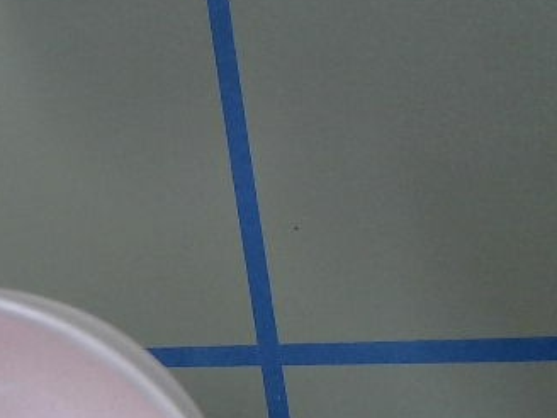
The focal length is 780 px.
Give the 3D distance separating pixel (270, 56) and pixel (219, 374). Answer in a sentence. That's roughly 14.9 centimeters.
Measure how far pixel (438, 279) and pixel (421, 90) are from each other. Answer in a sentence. The distance is about 7.8 centimeters.
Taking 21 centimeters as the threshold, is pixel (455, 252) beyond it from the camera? Yes.
